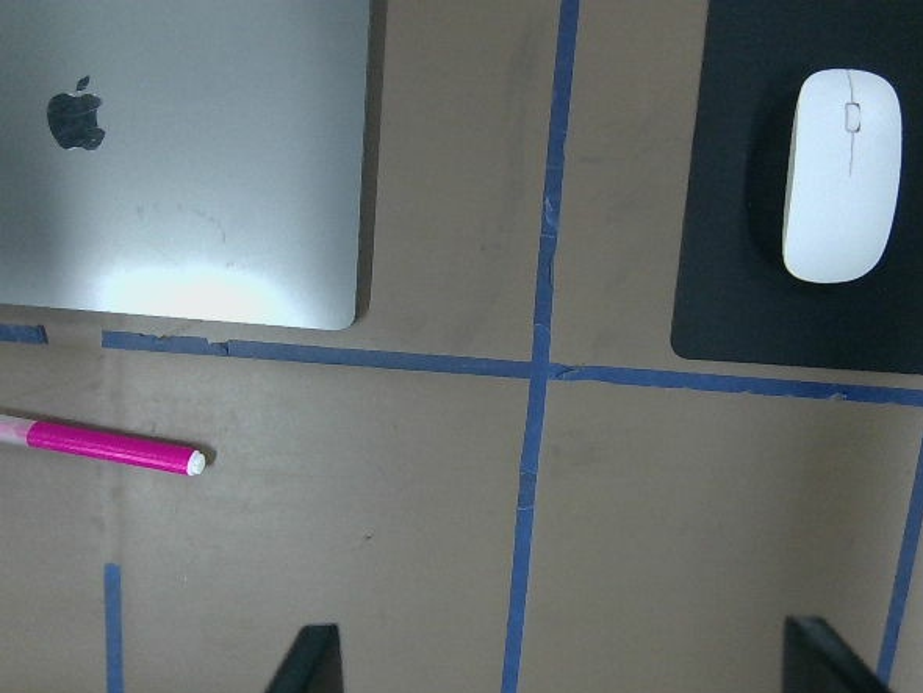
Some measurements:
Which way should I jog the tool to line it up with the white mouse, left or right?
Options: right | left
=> right
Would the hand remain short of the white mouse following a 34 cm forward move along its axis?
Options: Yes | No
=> No
